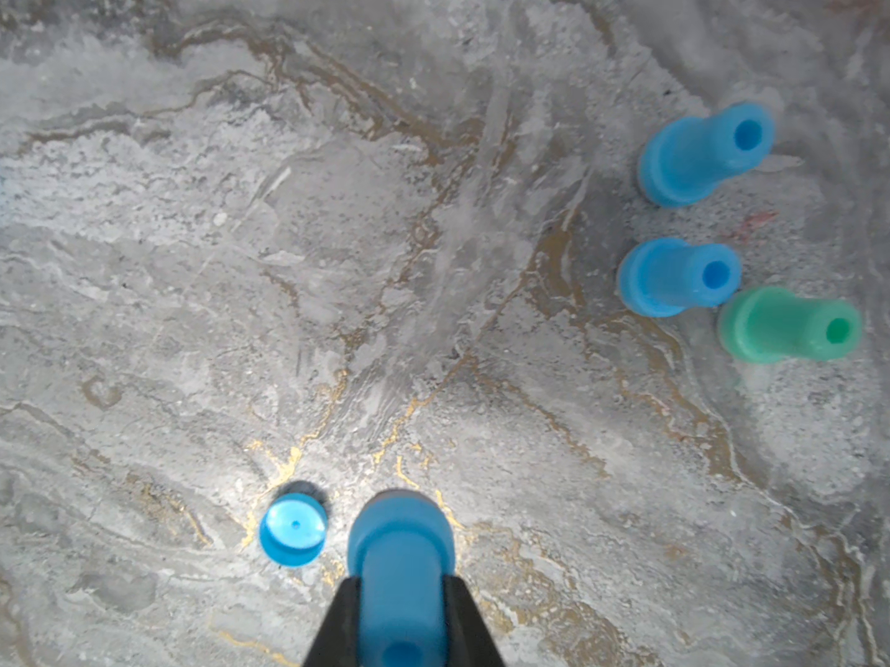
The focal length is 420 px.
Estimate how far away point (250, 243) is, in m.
0.15
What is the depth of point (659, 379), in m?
0.17
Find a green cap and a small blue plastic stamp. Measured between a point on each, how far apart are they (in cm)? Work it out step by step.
Green cap: pixel (774, 324), depth: about 13.9 cm
Small blue plastic stamp: pixel (675, 275), depth: about 13.0 cm
Offset across the image: about 4.1 cm
Depth offset = 13.9 - 13.0 = 0.9 cm
Total distance = sqrt(offset across the image^2 + depth offset^2) = sqrt(4.1^2 + 0.9^2) = 4.2 cm
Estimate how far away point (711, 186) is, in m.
0.14
